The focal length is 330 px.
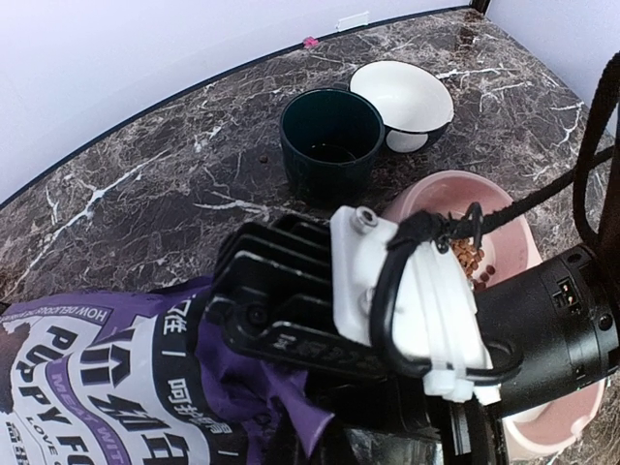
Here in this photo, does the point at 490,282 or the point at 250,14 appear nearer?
the point at 490,282

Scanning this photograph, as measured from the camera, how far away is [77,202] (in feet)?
1.109

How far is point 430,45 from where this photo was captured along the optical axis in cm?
44.7

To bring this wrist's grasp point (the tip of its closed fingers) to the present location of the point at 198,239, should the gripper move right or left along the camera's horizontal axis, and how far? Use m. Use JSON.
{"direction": "left", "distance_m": 0.105}

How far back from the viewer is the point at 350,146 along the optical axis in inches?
12.96

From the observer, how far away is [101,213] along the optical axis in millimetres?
332

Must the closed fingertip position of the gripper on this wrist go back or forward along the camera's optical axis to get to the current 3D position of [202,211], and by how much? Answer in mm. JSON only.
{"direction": "forward", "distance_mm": 238}

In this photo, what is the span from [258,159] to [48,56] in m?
0.284

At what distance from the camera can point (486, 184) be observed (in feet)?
0.927

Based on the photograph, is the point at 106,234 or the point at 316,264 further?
the point at 106,234

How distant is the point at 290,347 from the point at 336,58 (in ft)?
1.483

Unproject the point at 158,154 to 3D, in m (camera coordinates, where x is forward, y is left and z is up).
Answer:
(0.361, 0.170, 0.094)

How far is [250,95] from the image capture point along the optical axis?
0.396 meters

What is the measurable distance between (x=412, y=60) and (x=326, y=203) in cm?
28.9

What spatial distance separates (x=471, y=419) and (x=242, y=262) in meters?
0.087

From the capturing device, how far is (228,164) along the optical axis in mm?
353

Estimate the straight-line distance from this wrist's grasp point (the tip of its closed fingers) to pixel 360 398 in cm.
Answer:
3.3

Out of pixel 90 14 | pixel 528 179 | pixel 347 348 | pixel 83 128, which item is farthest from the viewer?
pixel 83 128

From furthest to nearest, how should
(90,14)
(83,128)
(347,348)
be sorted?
(83,128) > (90,14) > (347,348)

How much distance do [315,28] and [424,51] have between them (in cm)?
17.4

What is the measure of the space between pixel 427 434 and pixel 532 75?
59.7 cm

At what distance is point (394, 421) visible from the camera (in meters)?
0.099

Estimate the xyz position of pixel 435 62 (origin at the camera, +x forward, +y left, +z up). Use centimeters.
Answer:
(42.8, -20.1, 25.8)

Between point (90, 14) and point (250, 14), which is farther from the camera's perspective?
point (250, 14)

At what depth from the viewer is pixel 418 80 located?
1.103 ft

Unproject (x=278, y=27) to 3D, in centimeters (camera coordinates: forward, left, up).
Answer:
(41.8, 3.4, 29.8)

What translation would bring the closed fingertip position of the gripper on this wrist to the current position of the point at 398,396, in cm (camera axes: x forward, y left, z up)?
(1.0, -3.1, -0.2)
